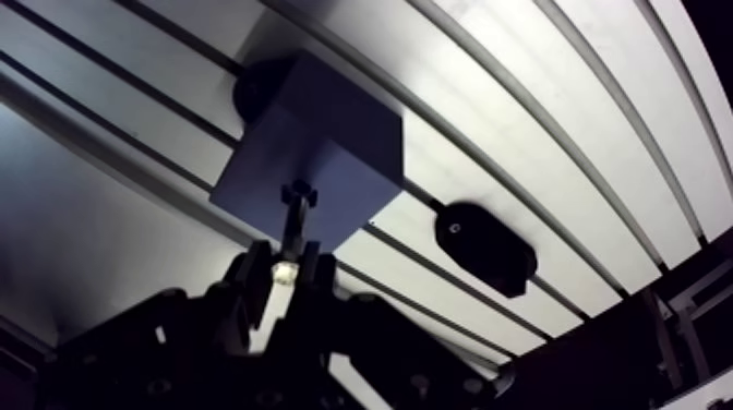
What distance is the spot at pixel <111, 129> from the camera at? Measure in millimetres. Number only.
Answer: 272
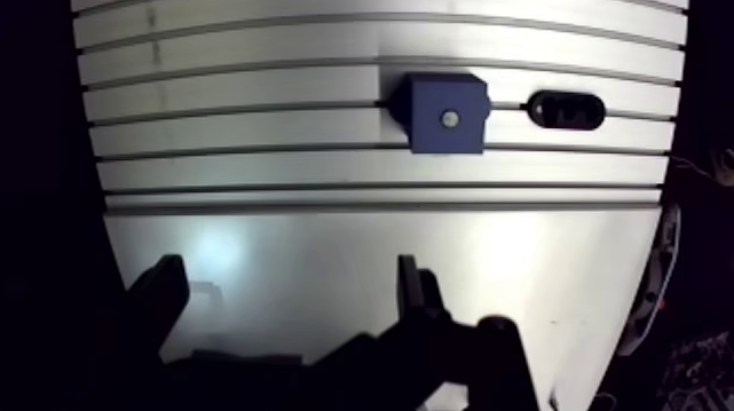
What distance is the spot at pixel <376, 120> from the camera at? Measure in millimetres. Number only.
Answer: 497
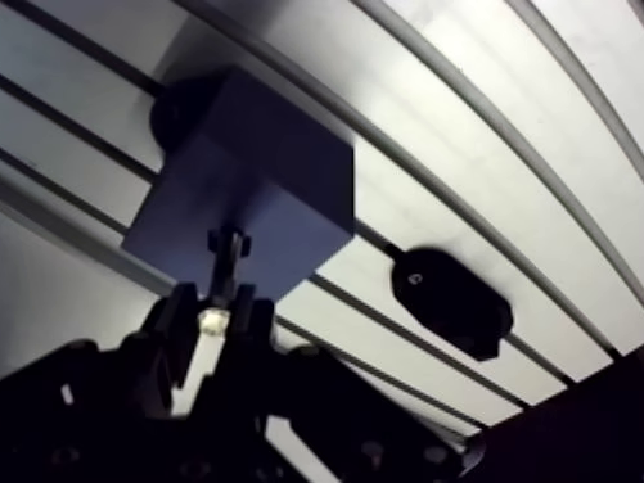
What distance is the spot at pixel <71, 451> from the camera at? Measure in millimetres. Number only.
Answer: 79
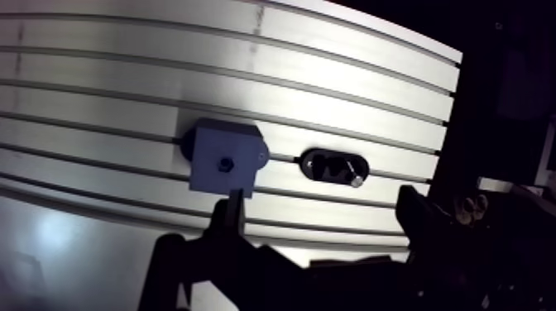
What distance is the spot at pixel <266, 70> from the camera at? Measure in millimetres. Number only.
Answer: 398
